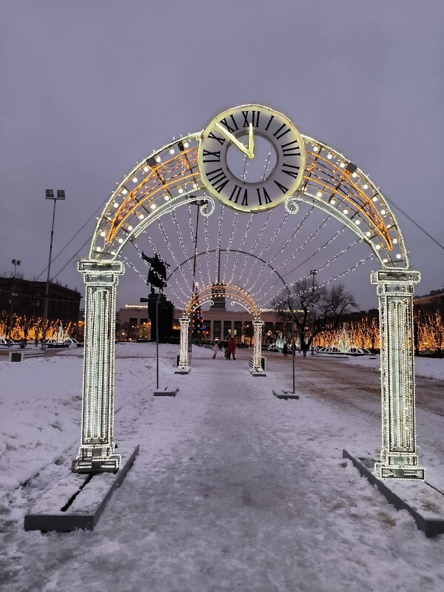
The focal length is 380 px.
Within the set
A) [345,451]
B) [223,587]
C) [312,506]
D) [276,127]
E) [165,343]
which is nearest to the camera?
[223,587]

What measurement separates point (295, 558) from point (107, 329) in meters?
3.73

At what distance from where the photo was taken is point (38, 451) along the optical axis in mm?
6141

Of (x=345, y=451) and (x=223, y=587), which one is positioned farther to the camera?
(x=345, y=451)

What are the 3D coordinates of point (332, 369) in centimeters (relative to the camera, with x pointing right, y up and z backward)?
(773, -514, -2669)

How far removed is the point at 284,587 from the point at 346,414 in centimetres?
785

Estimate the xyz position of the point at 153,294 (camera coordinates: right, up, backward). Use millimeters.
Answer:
(-5597, 151, -31234)

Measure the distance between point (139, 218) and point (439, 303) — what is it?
57536 millimetres

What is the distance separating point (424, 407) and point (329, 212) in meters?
8.64

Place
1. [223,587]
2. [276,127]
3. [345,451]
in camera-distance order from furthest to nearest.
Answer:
[345,451] → [276,127] → [223,587]

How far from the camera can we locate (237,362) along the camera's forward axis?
32.2m

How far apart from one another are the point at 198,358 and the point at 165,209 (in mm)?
30347

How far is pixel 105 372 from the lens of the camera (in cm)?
555

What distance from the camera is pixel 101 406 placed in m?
5.45

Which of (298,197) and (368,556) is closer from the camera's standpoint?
(368,556)

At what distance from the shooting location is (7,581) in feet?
10.1

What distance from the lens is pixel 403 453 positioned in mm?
5230

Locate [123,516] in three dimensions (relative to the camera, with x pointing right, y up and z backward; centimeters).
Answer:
(-108, -243, -420)

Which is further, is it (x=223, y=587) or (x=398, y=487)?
(x=398, y=487)

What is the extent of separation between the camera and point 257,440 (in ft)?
24.6

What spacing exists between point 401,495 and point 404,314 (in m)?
2.43

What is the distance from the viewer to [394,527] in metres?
4.05

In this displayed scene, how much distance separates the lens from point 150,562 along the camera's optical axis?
11.0ft
